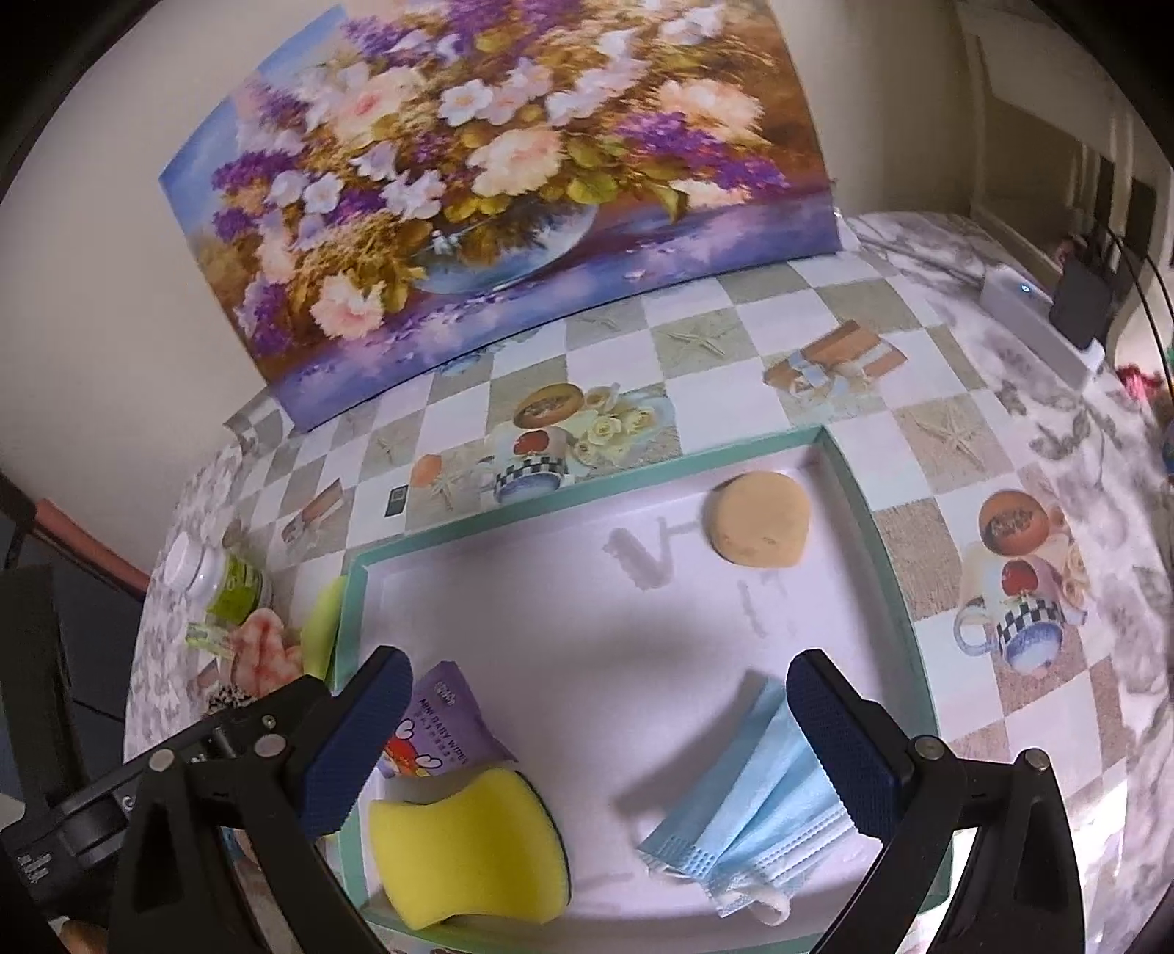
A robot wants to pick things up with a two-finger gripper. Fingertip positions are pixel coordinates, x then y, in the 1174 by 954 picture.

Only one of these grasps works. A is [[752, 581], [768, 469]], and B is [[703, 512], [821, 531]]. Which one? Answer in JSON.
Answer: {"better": "B", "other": "blocked"}

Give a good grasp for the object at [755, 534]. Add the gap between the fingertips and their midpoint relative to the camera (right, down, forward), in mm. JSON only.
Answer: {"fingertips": [[702, 509], [823, 535]], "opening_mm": 63, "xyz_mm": [82, 2, 211]}

